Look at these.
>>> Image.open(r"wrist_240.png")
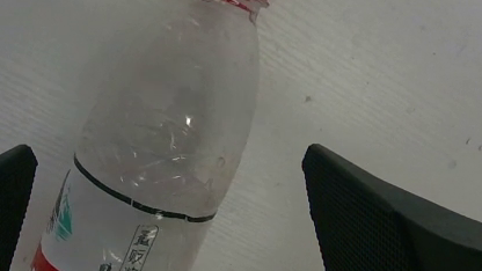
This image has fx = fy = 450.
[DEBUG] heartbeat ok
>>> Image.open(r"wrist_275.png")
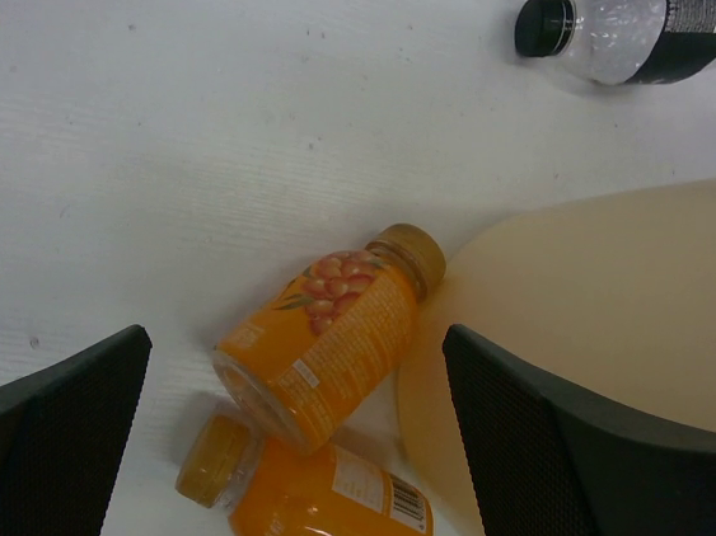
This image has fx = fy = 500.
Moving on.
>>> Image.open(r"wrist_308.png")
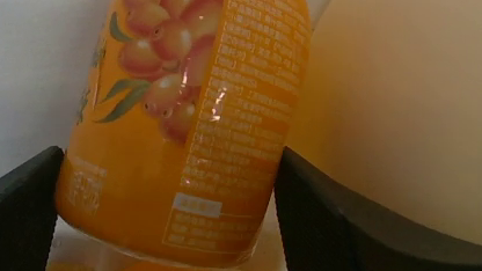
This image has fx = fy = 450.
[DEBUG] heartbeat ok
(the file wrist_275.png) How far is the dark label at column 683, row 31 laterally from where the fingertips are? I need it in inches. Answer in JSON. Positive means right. {"right_in": 8.0}
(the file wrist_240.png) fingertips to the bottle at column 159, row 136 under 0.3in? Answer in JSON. {"value": false}
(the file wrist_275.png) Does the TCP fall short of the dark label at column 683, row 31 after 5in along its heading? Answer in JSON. {"value": true}
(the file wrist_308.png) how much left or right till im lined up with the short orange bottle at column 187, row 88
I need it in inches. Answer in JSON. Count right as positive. {"right_in": 0.3}
